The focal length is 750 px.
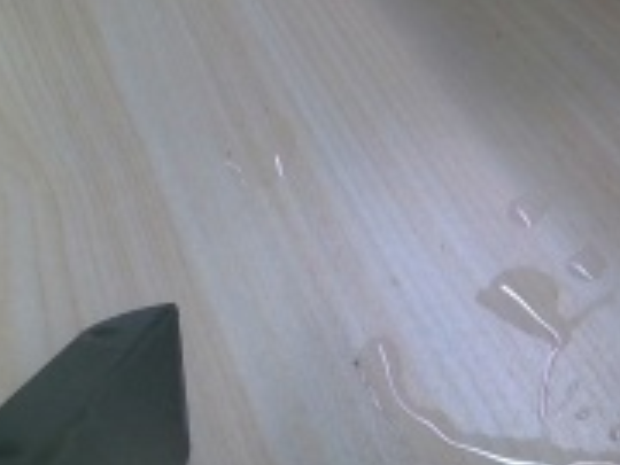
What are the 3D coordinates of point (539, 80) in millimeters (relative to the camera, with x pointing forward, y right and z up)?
(153, 48, 31)

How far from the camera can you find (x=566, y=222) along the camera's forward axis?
0.437 ft

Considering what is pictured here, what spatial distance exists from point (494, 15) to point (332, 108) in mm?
43

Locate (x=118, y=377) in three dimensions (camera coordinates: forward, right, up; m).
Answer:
(0.082, -0.020, -0.016)

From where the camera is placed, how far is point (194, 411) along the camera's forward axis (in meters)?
0.126

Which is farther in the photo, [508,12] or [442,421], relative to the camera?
[508,12]

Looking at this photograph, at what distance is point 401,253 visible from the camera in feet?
0.446

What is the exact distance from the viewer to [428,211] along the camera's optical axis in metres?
0.140

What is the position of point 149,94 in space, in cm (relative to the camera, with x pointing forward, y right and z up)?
(17.1, -3.4, 3.0)

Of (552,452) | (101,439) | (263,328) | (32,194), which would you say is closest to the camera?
(101,439)

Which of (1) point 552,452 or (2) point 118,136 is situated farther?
(2) point 118,136

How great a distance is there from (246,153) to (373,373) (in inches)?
2.22

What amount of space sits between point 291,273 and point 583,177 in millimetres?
58

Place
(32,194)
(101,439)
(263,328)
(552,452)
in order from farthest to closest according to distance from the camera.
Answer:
(32,194) → (263,328) → (552,452) → (101,439)

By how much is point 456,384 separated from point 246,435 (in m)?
0.035

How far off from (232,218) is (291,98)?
32 mm

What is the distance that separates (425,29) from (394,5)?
0.011 m

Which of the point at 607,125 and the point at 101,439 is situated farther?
the point at 607,125

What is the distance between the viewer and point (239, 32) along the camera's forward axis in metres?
0.178

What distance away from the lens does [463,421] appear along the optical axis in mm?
115

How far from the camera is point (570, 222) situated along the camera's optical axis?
5.23 inches

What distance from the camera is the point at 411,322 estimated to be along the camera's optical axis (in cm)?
12.7

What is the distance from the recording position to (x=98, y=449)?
7.6 cm
